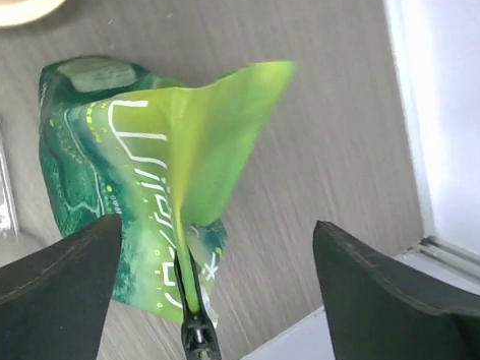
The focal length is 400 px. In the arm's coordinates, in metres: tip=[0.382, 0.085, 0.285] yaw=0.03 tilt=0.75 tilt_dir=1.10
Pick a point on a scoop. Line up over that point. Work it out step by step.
Scoop: at (8, 243)
Where the gripper would land: (155, 178)
Gap right in the image ≈ -0.096 m
Gap up in the image ≈ -0.098 m
Image right, in the arm's axes = (cos(yaw), sin(yaw)) = (cos(0.03), sin(0.03)) = (1.000, 0.030)
Image up, in the arm's axes = (-sin(yaw), cos(yaw)) = (-0.030, 1.000)
Move = gap right × image right + gap up × image up = -0.096 × (1.000, 0.030) + (-0.098) × (-0.030, 1.000) = (-0.093, -0.101) m
Goal = tip + move = (0.382, 0.085) + (-0.093, -0.101) = (0.289, -0.016) m
Length of the move = √((-0.093)² + (-0.101)²) = 0.137 m
Lined up to begin with (within 0.02 m)? 0.137 ≥ 0.02, so no
